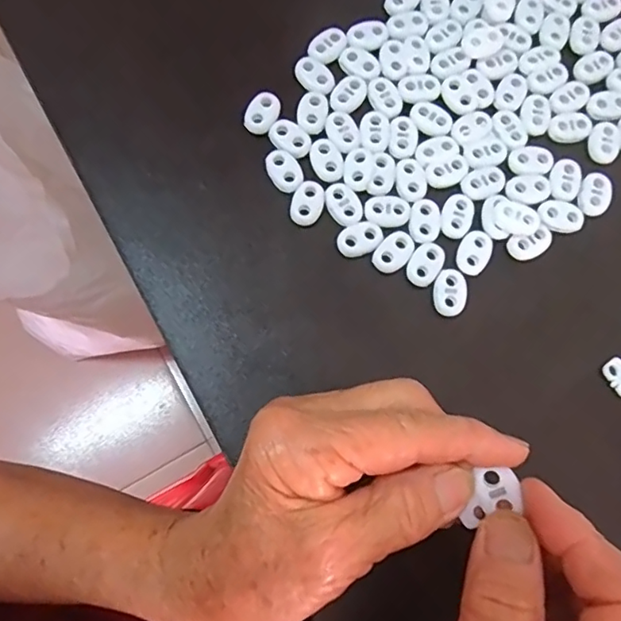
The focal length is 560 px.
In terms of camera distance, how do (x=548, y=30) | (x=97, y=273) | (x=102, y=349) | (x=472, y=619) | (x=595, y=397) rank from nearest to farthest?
1. (x=472, y=619)
2. (x=595, y=397)
3. (x=548, y=30)
4. (x=97, y=273)
5. (x=102, y=349)

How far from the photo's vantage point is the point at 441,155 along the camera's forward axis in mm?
283

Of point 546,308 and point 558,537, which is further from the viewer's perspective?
point 546,308

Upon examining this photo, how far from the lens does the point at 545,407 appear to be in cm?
26.2

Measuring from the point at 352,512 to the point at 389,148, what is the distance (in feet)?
0.597

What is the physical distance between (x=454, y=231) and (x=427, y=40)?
10.8 cm

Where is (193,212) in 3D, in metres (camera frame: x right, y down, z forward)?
(-0.057, -0.048, 0.272)

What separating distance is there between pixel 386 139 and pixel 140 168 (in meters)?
0.123

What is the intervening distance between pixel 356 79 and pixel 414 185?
65 millimetres

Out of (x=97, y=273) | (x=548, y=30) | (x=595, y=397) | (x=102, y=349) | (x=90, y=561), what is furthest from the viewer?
(x=102, y=349)

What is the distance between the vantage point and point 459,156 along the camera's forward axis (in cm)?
28.4

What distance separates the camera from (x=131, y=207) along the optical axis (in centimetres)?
26.6

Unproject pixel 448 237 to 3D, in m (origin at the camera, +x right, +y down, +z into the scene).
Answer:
(0.067, -0.036, 0.275)

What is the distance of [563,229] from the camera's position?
0.279m

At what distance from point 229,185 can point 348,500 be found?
16.4 cm

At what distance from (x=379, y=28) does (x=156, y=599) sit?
28.6cm

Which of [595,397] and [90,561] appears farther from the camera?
[595,397]

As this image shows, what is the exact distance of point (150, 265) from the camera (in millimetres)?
264

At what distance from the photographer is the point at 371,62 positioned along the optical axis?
0.294m

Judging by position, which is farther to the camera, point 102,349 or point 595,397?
point 102,349

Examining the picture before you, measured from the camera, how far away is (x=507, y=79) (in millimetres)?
295

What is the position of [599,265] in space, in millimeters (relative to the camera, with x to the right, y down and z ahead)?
(143, -22, 277)

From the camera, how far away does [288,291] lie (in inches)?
10.54
